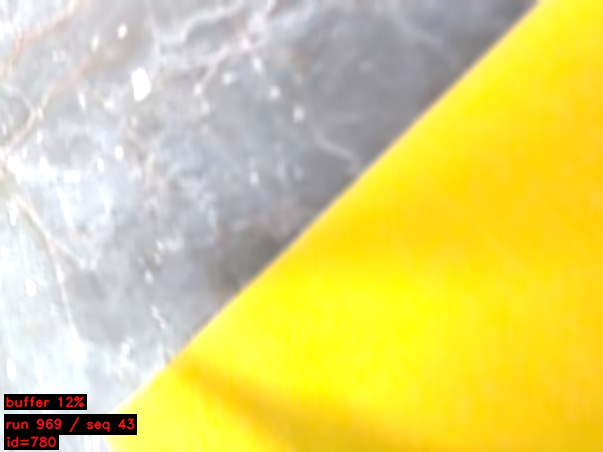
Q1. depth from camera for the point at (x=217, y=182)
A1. approximately 10.2 cm

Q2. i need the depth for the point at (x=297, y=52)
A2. approximately 9.3 cm

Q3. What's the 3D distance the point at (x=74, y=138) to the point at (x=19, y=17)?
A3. approximately 3.2 cm

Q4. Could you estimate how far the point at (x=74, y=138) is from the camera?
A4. approximately 11.4 cm

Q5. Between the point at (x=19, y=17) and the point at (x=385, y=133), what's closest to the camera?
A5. the point at (x=385, y=133)

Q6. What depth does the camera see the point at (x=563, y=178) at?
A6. approximately 8.0 cm

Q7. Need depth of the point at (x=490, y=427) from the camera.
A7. approximately 8.8 cm

